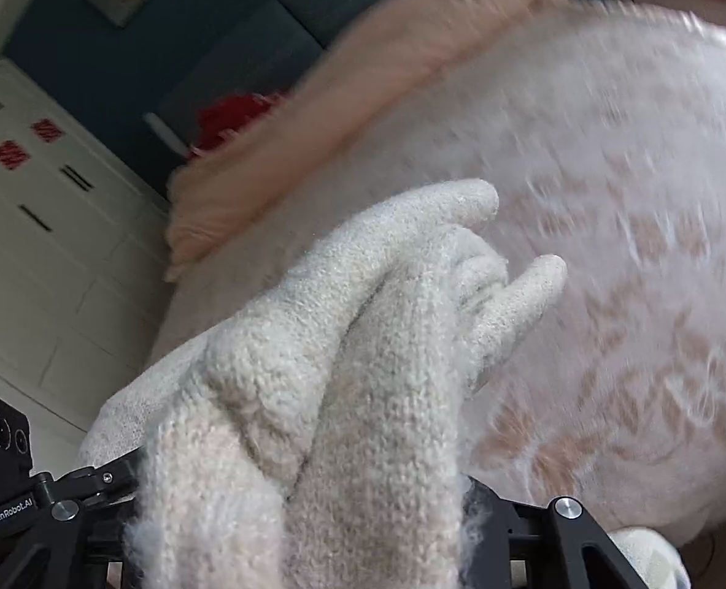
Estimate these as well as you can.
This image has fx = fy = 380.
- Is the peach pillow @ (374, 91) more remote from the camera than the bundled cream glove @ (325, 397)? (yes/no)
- Yes
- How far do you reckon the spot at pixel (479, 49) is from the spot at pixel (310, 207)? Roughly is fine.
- 75 cm
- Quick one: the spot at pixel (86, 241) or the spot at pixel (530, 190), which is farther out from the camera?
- The spot at pixel (86, 241)
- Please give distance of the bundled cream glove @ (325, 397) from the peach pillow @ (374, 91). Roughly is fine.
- 111 cm
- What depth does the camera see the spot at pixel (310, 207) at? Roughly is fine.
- 88 cm
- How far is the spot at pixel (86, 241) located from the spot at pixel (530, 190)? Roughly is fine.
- 185 cm
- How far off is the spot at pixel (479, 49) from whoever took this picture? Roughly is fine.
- 96 cm
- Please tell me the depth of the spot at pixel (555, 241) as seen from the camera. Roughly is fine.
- 39 cm
